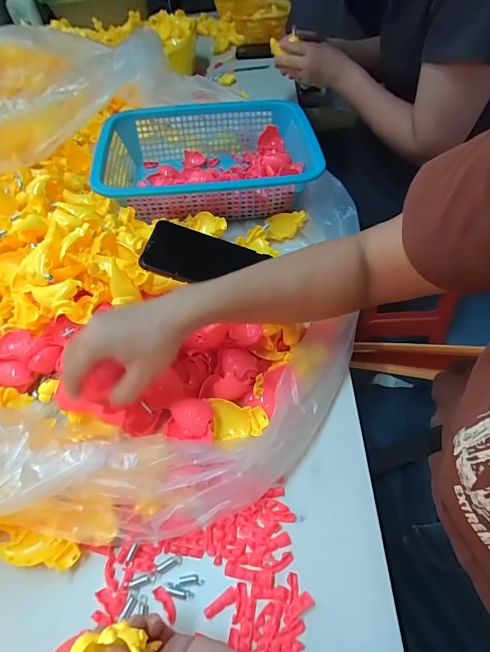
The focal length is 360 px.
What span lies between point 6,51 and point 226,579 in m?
0.938

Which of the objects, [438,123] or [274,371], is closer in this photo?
[274,371]

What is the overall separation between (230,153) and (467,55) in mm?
433

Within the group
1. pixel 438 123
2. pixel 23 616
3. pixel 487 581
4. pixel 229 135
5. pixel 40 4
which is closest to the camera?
pixel 487 581

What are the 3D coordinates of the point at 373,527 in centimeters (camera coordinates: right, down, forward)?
(12.2, 19.1, 34.5)

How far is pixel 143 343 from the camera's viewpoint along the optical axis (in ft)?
1.067

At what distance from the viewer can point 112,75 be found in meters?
0.635

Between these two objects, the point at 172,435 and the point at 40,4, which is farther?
the point at 40,4

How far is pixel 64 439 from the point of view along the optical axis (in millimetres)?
368

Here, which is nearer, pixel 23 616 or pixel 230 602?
pixel 230 602

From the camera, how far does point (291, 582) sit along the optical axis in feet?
1.043

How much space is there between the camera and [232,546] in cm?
33.8

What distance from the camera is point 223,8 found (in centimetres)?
111.6

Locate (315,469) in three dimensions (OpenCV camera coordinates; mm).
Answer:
(72, 146, 372)

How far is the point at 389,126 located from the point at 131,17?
68.4 centimetres

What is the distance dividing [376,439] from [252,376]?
0.162 m

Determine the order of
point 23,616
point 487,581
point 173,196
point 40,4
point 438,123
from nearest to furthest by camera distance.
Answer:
point 487,581
point 23,616
point 173,196
point 438,123
point 40,4

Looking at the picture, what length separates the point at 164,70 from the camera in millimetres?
731

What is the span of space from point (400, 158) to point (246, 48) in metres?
0.624

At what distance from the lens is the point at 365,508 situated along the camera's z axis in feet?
1.161

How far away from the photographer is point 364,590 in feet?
1.040

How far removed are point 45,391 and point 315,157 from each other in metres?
0.490

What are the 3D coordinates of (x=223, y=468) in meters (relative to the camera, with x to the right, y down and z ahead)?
(-0.021, 0.134, 0.344)
